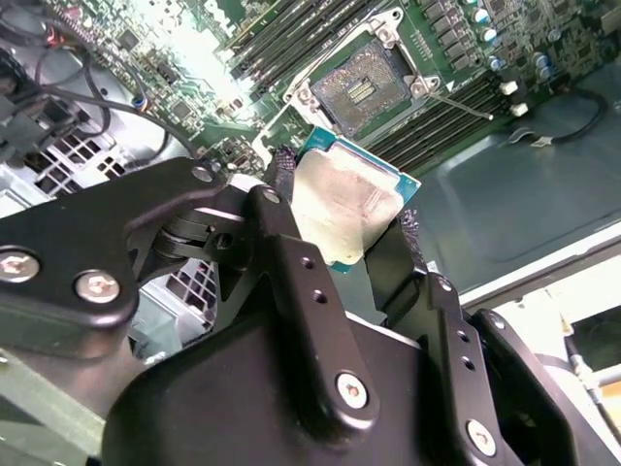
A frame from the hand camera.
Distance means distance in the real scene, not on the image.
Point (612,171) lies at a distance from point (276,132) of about 22.5 cm.
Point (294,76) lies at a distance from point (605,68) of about 22.1 cm.
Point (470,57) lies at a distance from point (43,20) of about 30.1 cm.
